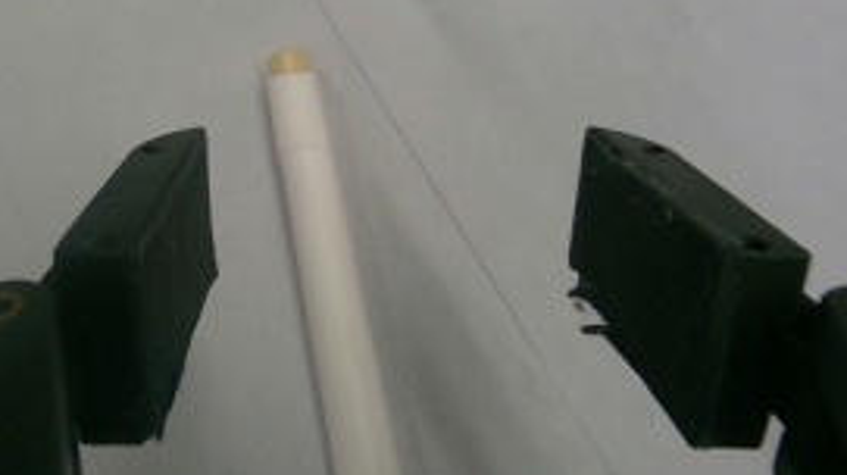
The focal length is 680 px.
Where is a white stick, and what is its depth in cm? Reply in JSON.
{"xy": [329, 282], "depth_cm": 14.5}
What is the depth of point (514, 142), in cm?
16.9
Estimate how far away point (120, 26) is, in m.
0.187
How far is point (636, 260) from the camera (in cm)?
8.3
